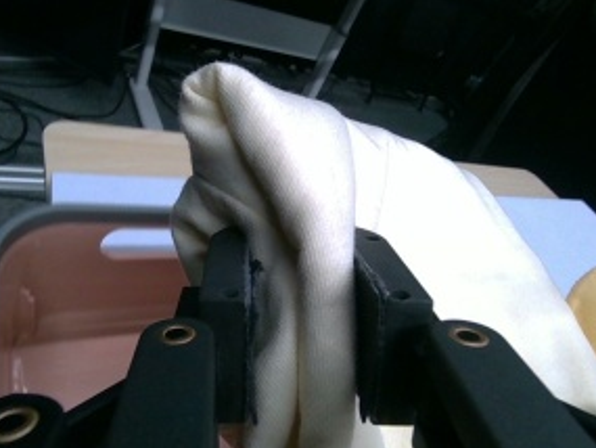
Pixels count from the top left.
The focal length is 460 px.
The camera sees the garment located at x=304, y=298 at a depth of 0.088 meters.
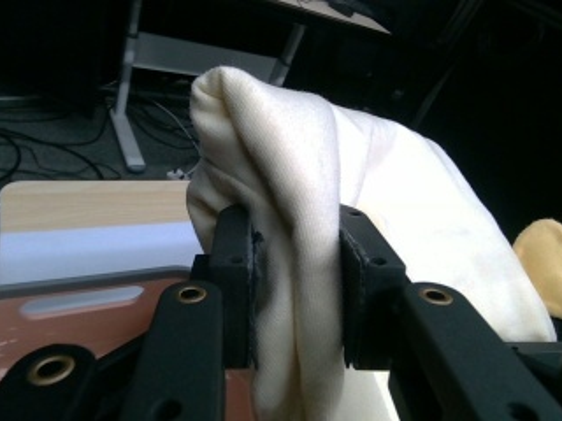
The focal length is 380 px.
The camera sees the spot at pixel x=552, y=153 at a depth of 1.284 meters.
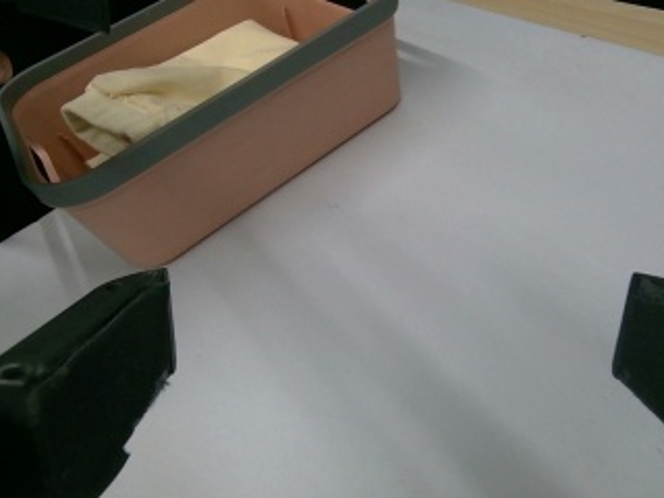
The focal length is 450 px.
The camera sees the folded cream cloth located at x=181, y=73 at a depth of 0.356 meters.
